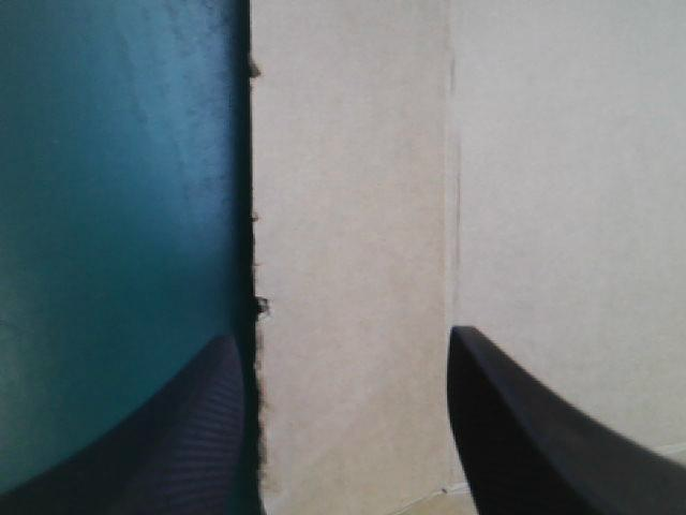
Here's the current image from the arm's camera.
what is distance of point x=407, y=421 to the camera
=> 0.25 m.
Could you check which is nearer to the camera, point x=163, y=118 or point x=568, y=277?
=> Point x=163, y=118.
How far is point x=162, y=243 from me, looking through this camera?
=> 0.22 m.
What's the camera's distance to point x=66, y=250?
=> 0.21 m.
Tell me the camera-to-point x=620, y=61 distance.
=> 0.28 m.
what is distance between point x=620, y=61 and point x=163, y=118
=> 0.23 m.
